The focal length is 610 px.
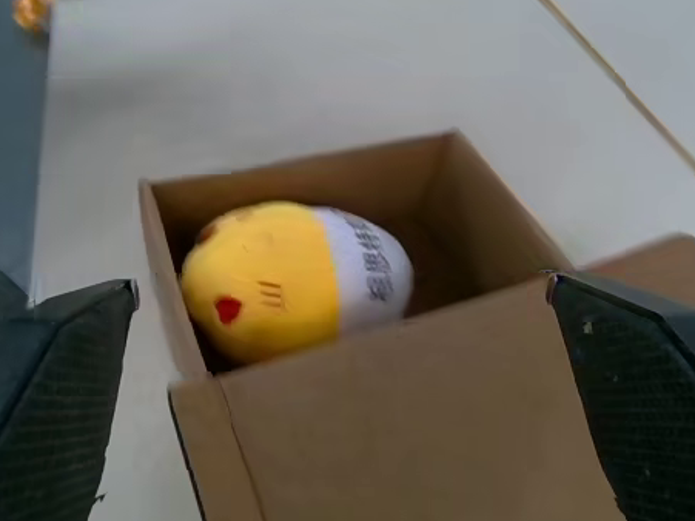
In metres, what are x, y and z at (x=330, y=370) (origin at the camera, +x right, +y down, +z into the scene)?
(-0.005, 0.031, 0.170)

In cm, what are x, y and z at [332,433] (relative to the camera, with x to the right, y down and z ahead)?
(-0.4, 4.5, 15.8)

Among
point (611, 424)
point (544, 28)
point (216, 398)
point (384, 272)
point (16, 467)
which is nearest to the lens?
point (16, 467)

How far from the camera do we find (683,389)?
0.070 m

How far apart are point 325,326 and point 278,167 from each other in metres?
0.071

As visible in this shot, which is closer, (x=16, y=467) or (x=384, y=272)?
(x=16, y=467)

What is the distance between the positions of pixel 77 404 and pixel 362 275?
15.4 cm

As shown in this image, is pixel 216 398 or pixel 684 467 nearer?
pixel 684 467

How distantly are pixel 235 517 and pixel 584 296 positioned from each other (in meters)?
0.098

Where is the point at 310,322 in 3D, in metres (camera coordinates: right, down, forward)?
(-0.013, 0.022, 0.211)

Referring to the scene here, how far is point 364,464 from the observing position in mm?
153

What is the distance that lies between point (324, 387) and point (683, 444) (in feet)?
0.347

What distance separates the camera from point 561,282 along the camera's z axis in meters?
0.102

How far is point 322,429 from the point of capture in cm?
15.9

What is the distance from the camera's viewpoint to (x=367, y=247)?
0.761ft

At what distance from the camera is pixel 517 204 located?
24.7cm

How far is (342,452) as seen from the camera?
0.509ft

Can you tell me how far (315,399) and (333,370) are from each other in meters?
0.010

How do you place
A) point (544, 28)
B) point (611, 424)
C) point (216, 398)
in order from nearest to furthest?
point (611, 424) < point (216, 398) < point (544, 28)

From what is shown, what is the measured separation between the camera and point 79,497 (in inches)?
2.96

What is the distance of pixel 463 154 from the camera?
0.873 ft

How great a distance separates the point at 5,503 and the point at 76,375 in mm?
20

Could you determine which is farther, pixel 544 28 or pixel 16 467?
pixel 544 28
